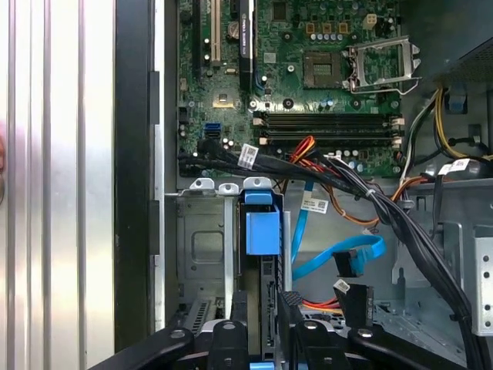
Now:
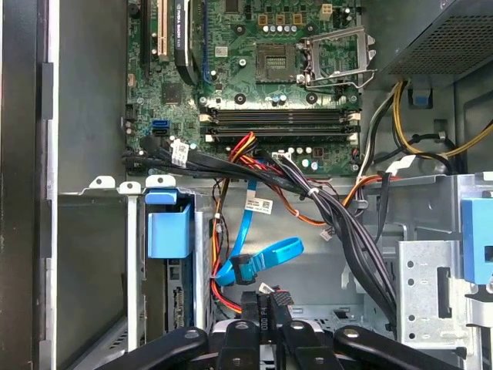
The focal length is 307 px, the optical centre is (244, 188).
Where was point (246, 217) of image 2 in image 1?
[301, 216]
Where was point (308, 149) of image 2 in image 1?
[355, 152]
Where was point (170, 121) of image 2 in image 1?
[221, 124]
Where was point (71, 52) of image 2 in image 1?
hidden
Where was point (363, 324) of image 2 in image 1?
[407, 318]
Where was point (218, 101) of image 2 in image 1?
[267, 105]
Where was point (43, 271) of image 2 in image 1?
[152, 268]
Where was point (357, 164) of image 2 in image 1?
[399, 166]
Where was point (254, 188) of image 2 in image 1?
[311, 189]
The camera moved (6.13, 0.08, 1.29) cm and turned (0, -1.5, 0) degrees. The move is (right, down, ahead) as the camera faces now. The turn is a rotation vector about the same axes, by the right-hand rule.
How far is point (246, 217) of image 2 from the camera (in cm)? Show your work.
Match in image 1: (301, 216)
Lens distortion: small
With the camera's turn undone = (301, 216) rotated by (0, 1.5, 0) degrees = (309, 216)
Shift in x = 309 - 246 = 63 px
Pixels from centre = 309 - 244 = 65 px
Depth = (focal length * move right - pixels from centre * move ahead) / shift = (307 * 6.13 - 65 * 1.29) / 63 = (1881.91 - 83.85) / 63 = 1798.06 / 63 = 28.5 cm
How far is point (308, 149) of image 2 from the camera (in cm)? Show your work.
Match in image 1: (355, 152)
Lens distortion: small
With the camera's turn undone = (355, 152) rotated by (0, 1.5, 0) degrees = (364, 152)
Shift in x = 364 - 308 = 56 px
Pixels from centre = 364 - 244 = 120 px
Depth = (focal length * move right - pixels from centre * move ahead) / shift = (307 * 6.13 - 120 * 1.29) / 56 = (1881.91 - 154.8) / 56 = 1727.11 / 56 = 30.8 cm
